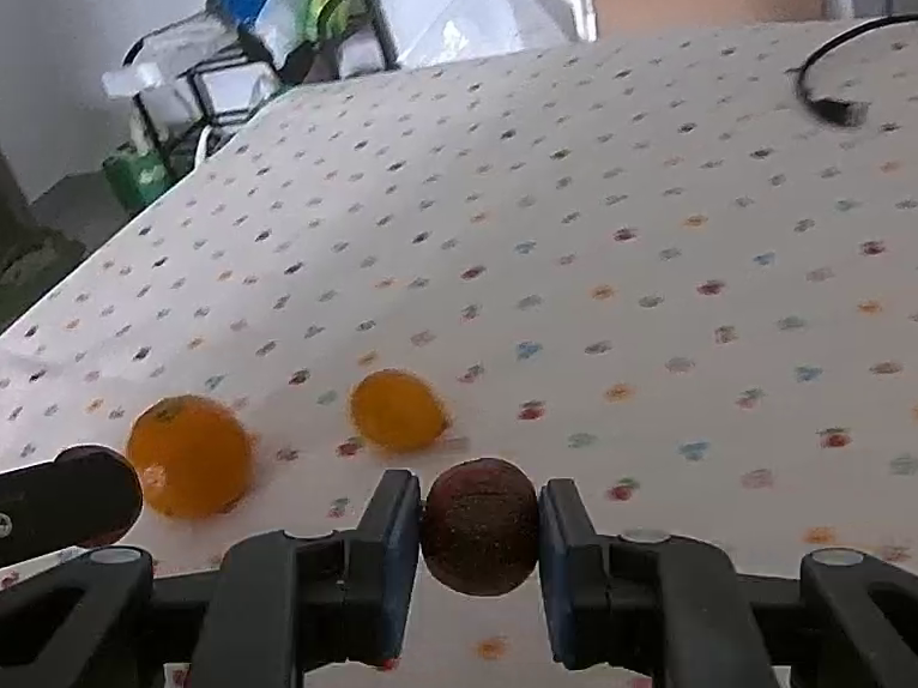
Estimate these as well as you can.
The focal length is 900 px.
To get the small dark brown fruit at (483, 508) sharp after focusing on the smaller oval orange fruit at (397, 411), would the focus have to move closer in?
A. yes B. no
A.
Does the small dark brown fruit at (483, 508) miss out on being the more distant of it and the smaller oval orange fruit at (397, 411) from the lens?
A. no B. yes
B.
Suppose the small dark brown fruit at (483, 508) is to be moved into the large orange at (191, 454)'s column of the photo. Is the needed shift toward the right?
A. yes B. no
B.
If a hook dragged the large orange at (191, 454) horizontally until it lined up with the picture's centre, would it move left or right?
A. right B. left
A.
